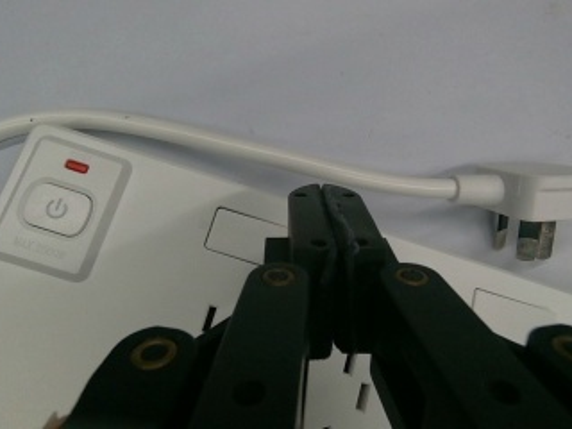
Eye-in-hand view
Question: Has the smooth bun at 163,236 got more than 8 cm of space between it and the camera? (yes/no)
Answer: I don't see the smooth bun anywhere in the frame.

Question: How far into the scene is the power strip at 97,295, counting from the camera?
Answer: About 11.3 cm

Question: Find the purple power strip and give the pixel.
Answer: The camera can't see the purple power strip from here.

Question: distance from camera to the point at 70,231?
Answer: About 11.4 cm

